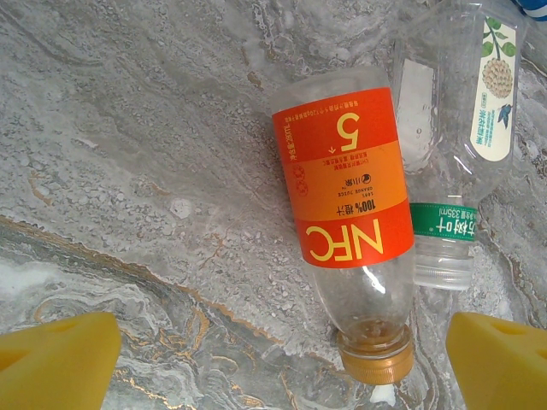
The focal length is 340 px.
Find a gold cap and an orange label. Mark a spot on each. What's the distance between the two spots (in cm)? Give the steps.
Gold cap: pixel (380, 367), depth ≈ 17.2 cm
Orange label: pixel (338, 141), depth ≈ 14.1 cm
Gap across the image ≈ 11.4 cm
Depth gap = 17.2 - 14.1 = 3.1 cm
Straight-line distance = √(gap across the image² + depth gap²) = √(11.4² + 3.1²) = 11.8 cm
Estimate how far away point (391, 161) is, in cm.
14.8
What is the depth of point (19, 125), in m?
0.148
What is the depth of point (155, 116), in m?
0.169
